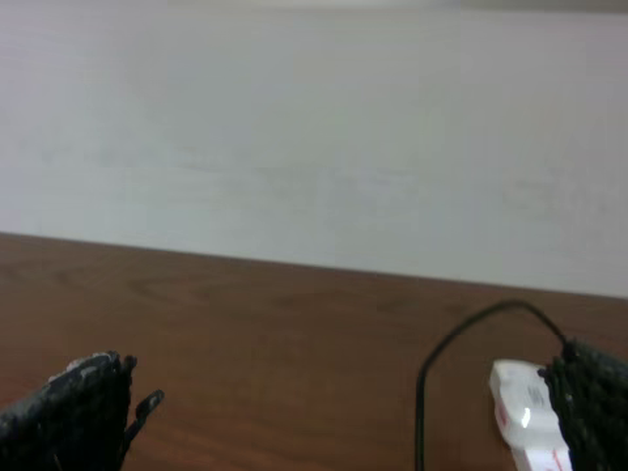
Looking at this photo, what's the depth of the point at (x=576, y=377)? 3.2 inches
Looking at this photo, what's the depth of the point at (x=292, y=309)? 21.4 inches
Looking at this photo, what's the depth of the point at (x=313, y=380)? 16.9 inches
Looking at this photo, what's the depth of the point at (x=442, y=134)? 21.6 inches
